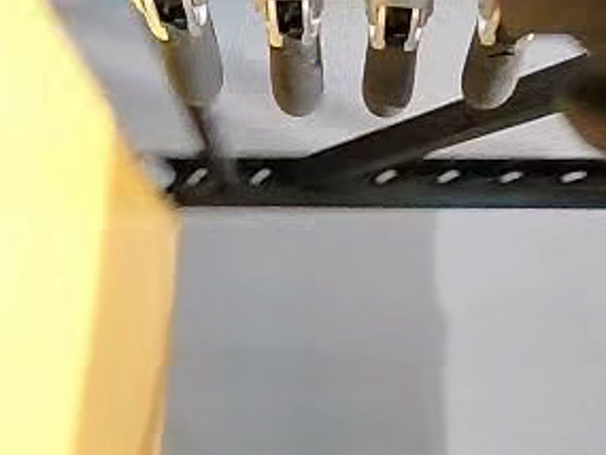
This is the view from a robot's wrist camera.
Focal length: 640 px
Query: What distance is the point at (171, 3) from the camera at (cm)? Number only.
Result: 13.2
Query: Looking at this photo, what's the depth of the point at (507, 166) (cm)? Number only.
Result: 60.9
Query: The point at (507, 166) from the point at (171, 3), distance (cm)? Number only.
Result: 52.8
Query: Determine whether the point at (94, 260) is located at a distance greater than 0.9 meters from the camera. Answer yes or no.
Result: No
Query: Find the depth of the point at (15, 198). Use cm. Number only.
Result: 26.6
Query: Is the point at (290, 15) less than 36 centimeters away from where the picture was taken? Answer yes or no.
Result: Yes
